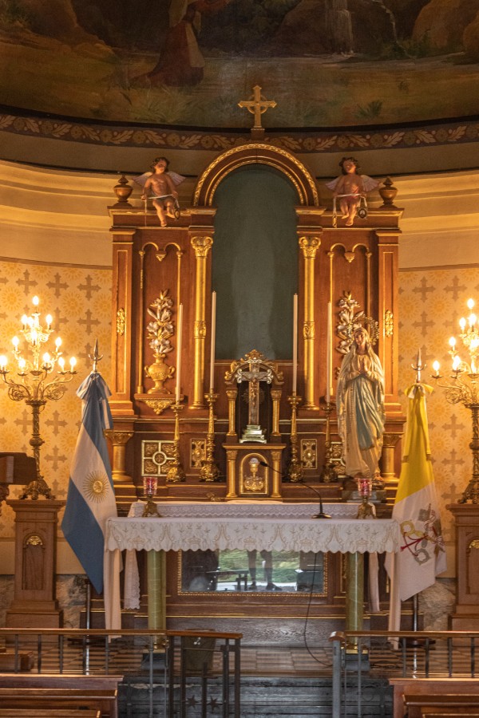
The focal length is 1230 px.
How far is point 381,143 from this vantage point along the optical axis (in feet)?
49.0

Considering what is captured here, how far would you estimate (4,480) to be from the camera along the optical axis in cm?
1019

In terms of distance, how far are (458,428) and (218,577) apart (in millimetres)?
4087

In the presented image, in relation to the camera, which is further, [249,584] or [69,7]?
[69,7]

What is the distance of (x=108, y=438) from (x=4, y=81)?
4513 millimetres

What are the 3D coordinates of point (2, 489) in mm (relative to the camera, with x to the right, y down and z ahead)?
(-1964, 1083, 10242)

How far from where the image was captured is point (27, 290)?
571 inches

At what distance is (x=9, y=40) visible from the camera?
14.4 m

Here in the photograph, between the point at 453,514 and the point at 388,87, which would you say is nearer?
the point at 453,514

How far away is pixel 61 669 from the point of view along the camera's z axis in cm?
903

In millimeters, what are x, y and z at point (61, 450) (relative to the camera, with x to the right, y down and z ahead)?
(-2101, 1076, 14531)

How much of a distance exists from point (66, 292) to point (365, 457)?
14.4 ft

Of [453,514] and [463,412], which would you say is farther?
[463,412]

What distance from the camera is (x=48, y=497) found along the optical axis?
12609mm

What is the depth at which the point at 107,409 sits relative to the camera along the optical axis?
12.4 m

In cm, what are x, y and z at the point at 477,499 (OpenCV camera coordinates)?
(239, 142, 1244)

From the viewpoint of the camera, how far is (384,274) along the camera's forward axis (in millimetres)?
13625

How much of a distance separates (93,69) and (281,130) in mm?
2376

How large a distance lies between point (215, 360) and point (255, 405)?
0.82 meters

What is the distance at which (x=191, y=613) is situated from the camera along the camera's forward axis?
11688 millimetres

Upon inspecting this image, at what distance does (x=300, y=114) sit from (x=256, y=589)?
6.22 m
